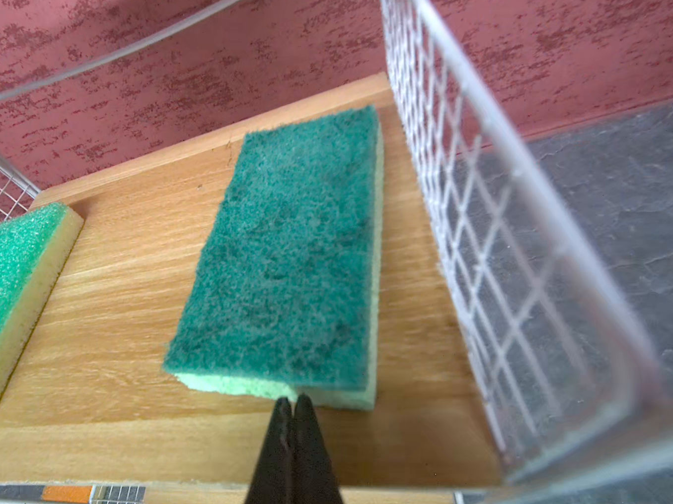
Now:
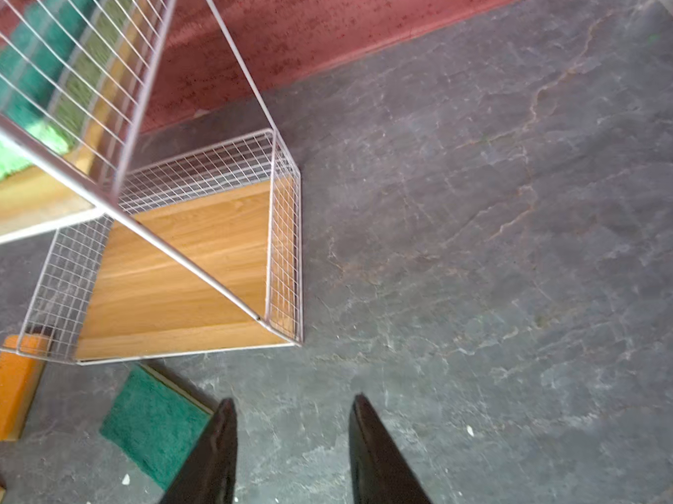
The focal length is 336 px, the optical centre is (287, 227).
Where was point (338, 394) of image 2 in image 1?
out of view
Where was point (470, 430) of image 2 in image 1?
out of view
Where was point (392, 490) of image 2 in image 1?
on the gripper
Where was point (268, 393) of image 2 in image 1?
out of view
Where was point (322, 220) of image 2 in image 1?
hidden
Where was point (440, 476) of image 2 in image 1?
out of view
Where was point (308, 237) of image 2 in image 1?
hidden
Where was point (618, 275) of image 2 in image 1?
out of view
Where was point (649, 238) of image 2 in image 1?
out of view
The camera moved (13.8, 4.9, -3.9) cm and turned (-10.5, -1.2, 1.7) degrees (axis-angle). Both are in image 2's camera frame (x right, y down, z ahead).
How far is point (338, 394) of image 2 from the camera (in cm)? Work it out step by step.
Same point in image 1: out of view, so can't triangulate
Depth ≈ 30.0 cm
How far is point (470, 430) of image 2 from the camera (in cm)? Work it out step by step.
Same point in image 1: out of view, so can't triangulate
Depth ≈ 25.6 cm
